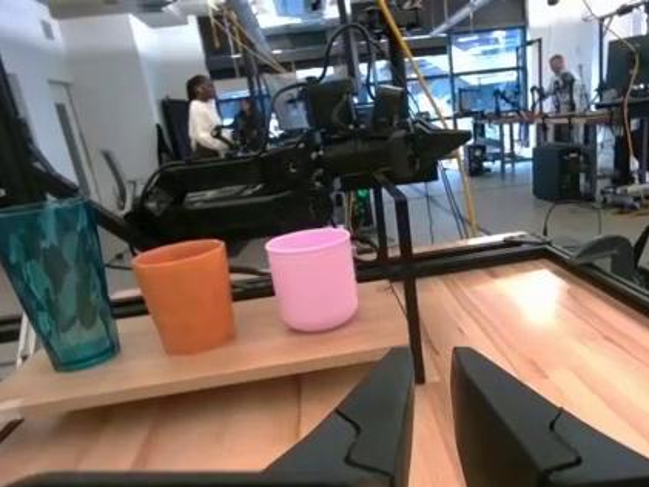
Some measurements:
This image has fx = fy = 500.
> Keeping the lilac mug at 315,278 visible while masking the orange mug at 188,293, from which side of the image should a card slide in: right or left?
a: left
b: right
a
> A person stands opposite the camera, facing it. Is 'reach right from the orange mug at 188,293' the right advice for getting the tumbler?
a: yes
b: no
a
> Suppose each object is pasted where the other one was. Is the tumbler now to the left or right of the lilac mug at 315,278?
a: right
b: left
a
